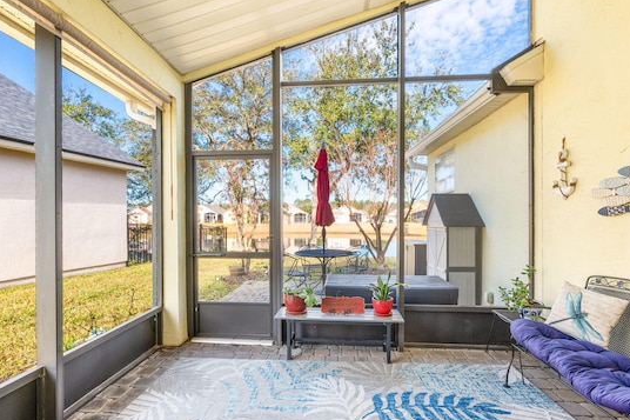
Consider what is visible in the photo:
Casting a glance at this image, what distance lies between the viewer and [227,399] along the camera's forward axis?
8.89 ft

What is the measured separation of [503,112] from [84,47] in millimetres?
4411

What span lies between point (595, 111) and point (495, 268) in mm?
1922

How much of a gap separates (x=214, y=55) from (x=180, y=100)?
68cm

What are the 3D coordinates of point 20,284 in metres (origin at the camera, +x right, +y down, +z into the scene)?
(-2.08, 0.53, 2.31)

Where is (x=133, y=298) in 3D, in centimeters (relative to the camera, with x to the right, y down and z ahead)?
(-199, 98, 358)

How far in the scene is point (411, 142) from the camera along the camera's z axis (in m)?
4.05

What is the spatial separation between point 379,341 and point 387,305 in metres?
0.52

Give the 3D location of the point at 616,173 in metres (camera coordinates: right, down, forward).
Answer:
(2.54, -0.30, 2.77)

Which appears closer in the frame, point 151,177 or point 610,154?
point 610,154

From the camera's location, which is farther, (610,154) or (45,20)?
(610,154)

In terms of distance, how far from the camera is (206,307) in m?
4.22

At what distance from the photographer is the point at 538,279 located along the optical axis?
3719 millimetres

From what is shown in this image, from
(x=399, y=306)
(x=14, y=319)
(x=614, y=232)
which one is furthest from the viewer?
(x=399, y=306)

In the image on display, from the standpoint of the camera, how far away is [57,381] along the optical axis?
2.34 m

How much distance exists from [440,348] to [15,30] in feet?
15.8

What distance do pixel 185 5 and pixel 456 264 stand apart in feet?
13.1

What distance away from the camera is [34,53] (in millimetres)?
2443

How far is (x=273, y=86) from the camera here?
164 inches

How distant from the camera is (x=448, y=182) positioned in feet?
13.6

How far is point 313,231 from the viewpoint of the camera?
4.14 meters

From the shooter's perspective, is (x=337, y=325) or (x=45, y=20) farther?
(x=337, y=325)

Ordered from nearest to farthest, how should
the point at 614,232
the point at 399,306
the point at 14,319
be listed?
1. the point at 14,319
2. the point at 614,232
3. the point at 399,306
